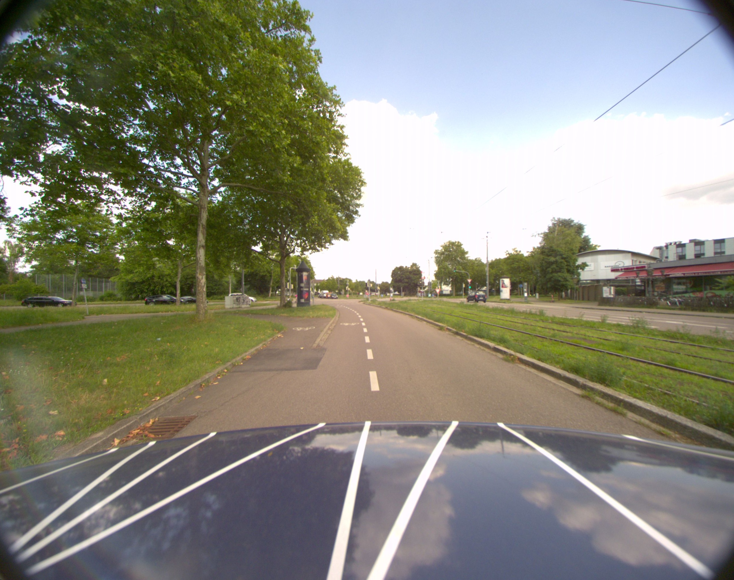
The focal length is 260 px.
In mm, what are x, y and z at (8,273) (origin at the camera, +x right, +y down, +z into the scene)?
(-91833, -4948, 65820)

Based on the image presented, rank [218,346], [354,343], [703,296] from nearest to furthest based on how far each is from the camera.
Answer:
1. [218,346]
2. [354,343]
3. [703,296]

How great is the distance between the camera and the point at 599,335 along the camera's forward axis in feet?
30.3

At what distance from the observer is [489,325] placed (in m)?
12.2

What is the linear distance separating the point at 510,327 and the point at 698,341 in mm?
5143

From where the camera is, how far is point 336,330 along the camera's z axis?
37.1 ft

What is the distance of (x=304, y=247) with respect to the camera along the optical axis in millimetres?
25947

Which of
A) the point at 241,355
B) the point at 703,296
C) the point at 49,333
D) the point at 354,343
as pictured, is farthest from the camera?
the point at 703,296

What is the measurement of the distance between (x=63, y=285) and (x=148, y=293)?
3163 cm

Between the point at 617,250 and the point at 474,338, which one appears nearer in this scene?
the point at 474,338

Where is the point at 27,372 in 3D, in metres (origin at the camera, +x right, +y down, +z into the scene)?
(-6.46, 1.51, 4.88)

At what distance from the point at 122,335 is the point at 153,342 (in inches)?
92.1

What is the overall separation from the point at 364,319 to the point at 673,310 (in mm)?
24506

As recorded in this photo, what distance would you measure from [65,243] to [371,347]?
39541 mm

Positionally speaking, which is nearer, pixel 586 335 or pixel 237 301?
pixel 586 335

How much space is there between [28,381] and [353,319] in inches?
478

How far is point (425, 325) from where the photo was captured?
474 inches

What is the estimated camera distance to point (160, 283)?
49.7 meters

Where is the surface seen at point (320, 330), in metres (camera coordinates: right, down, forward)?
(-1.98, 1.56, 10.60)

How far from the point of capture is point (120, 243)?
2646 centimetres

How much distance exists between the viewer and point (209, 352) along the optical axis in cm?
651

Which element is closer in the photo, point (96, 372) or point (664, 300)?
point (96, 372)

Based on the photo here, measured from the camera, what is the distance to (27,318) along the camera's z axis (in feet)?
40.7
